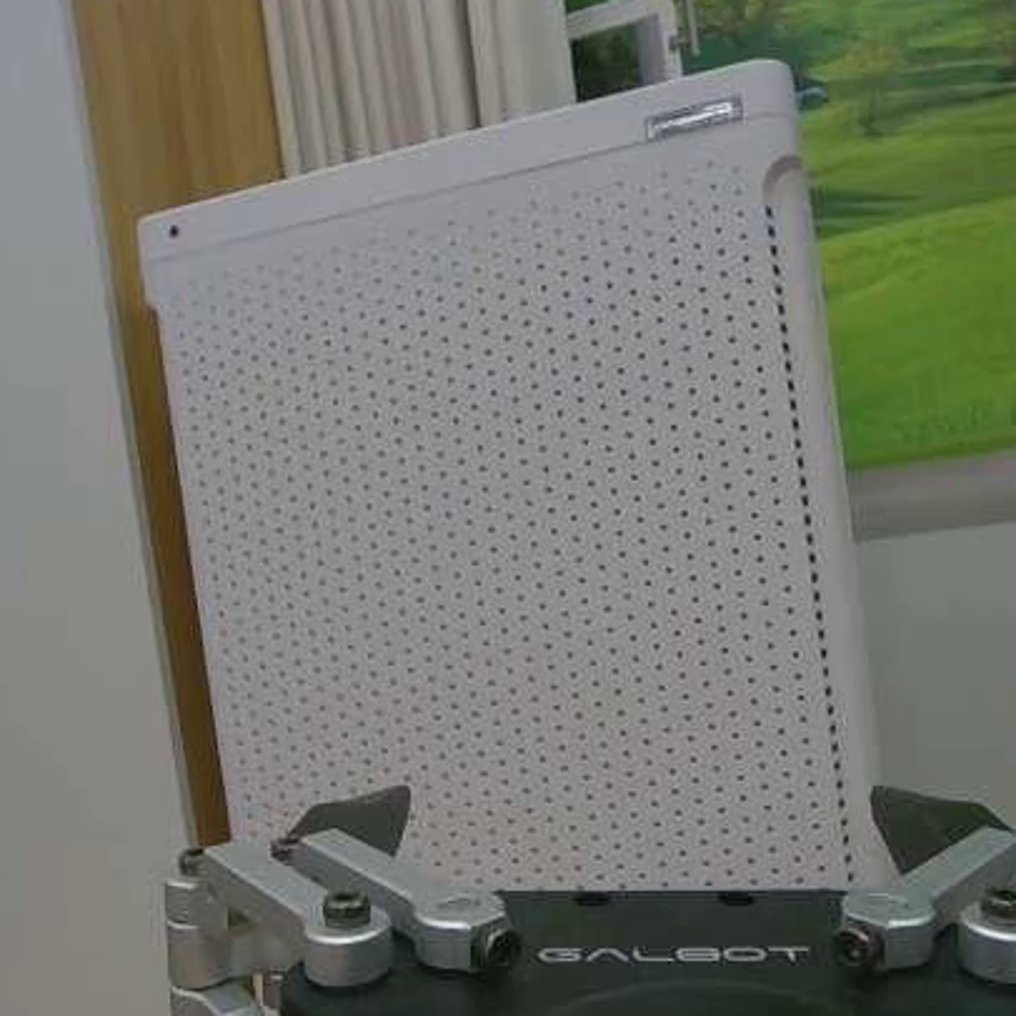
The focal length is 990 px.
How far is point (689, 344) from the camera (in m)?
0.717
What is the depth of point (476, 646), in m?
0.780
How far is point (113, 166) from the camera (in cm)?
90.7
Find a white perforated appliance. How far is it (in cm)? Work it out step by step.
Location: (501, 396)
Endpoints: (194, 557), (841, 468)
Size in the image = sqrt((841 - 194)^2 + (557 - 468)^2) = 653 px
Actual size ≈ 54.0 cm
Distance from the camera = focal length * actual size / size in the image = 990 * 54.0 / 653 = 81.9 cm
